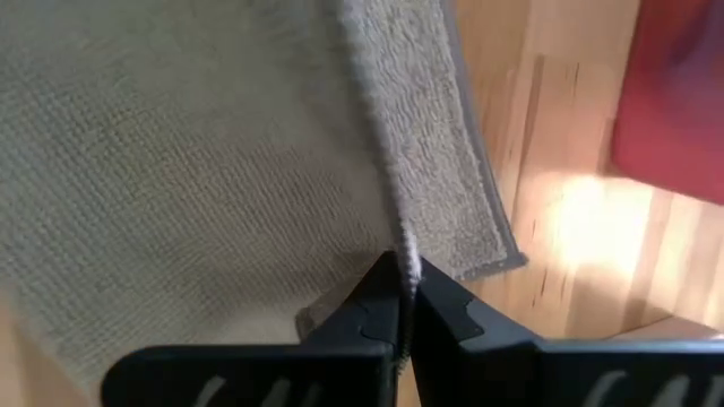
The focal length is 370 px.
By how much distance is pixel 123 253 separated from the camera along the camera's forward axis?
110 mm

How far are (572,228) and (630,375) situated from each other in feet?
0.52

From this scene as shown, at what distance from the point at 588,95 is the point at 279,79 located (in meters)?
0.14

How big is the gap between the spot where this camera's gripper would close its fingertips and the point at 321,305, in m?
0.04

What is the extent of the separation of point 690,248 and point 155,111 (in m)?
0.28

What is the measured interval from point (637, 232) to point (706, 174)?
5.8 cm

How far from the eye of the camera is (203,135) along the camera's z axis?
4.36 inches

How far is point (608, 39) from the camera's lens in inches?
6.29

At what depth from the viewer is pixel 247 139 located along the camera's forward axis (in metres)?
0.12

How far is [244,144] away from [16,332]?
85mm

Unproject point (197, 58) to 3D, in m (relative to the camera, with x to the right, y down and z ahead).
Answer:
(-0.049, -0.042, 0.105)

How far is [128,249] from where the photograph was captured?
11.0cm

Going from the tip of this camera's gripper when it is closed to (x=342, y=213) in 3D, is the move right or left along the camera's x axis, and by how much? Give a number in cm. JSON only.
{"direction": "left", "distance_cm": 1.9}

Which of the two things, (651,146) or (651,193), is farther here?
(651,193)

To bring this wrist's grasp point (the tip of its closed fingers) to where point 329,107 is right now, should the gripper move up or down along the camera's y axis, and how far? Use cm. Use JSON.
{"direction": "up", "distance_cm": 5.0}

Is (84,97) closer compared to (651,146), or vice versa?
(84,97)

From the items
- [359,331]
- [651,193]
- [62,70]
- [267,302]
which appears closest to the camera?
[359,331]

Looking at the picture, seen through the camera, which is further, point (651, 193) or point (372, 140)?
point (651, 193)

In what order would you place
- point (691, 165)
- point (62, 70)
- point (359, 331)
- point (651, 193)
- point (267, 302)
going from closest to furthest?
point (359, 331) → point (62, 70) → point (267, 302) → point (691, 165) → point (651, 193)

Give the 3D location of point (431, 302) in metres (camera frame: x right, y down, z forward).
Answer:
(0.013, 0.020, 0.074)

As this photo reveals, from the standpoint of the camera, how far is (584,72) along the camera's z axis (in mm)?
159

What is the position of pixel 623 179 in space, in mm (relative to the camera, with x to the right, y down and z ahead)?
(129, -13, 183)

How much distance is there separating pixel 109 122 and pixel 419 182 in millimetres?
99

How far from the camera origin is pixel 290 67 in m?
0.11

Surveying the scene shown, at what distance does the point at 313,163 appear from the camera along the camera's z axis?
4.81 inches

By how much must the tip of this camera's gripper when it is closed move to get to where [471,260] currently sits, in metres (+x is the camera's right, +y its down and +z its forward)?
(0.033, 0.005, 0.044)

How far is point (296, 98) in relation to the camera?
0.383 ft
